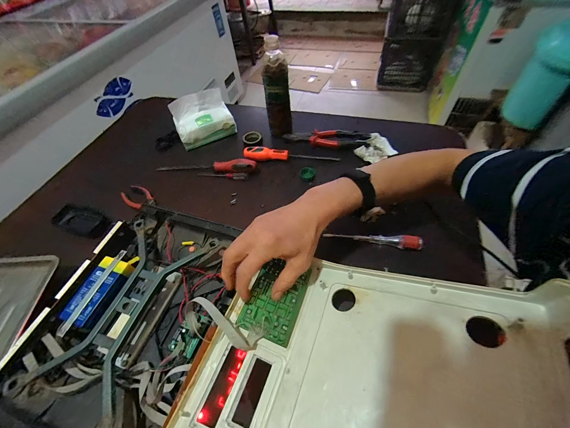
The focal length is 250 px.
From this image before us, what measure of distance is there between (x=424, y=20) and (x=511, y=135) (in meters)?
1.13

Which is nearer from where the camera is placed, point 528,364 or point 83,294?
point 528,364

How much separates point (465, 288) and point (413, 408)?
14.0cm

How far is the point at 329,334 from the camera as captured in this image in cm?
30.7

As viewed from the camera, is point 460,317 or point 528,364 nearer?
point 528,364

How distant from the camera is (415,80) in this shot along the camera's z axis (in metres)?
2.03

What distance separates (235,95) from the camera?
2.00 m

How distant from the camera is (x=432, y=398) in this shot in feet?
0.77

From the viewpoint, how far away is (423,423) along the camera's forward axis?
22.5cm

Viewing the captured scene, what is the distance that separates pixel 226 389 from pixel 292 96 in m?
2.20

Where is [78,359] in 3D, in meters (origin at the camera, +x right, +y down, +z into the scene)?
(-0.282, 0.199, 0.336)

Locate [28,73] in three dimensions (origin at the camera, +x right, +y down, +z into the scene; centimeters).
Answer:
(-156.6, -85.4, 150.4)

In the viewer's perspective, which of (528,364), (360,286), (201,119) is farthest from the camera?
(201,119)

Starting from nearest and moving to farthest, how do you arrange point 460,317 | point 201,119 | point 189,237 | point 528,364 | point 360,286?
1. point 528,364
2. point 460,317
3. point 360,286
4. point 189,237
5. point 201,119

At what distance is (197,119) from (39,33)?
1.83 metres

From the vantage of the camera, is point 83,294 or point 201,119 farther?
point 201,119

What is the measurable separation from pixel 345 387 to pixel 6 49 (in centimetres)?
235.5

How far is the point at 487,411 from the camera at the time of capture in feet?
0.71

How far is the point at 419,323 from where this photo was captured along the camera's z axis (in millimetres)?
283

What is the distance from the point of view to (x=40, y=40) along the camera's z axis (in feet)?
5.08

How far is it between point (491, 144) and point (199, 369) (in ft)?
5.76

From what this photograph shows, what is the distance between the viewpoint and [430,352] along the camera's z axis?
10.26 inches

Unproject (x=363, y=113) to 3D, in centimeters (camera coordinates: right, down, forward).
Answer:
(74.3, -95.1, 233.3)
